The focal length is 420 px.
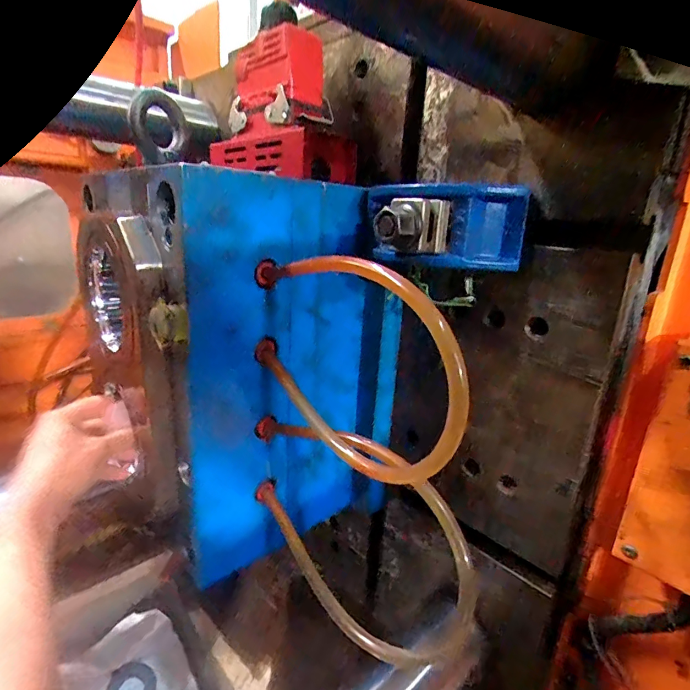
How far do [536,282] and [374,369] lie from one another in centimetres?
17.7

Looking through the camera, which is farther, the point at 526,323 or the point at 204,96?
the point at 204,96

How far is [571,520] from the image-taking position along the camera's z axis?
33.7 centimetres

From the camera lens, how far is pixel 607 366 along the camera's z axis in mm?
294

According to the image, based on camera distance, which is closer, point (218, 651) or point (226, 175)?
point (226, 175)

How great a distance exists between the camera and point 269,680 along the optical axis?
0.62 meters

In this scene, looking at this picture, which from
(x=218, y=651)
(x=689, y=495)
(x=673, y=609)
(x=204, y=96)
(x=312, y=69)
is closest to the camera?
(x=689, y=495)

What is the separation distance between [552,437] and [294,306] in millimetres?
232

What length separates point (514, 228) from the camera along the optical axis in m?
0.32

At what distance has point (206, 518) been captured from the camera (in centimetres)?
35.8

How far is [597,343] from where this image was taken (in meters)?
0.30

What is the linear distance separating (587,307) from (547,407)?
0.09 m

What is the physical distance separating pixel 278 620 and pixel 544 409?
1.872ft

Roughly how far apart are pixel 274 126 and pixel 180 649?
890 mm

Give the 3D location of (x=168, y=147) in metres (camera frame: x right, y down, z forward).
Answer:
(-0.158, -0.176, 0.376)

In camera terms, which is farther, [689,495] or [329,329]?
[329,329]

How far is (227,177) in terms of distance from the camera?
0.29 meters

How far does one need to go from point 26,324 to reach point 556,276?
2.956ft

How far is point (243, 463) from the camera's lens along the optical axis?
365 mm

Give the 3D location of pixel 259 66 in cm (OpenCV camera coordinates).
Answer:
(-8.0, -26.2, 39.9)

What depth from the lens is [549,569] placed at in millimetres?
355

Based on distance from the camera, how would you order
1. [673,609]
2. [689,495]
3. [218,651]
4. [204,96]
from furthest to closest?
[218,651], [204,96], [673,609], [689,495]

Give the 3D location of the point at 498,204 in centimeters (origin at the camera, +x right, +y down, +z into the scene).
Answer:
(11.2, -10.2, 30.8)
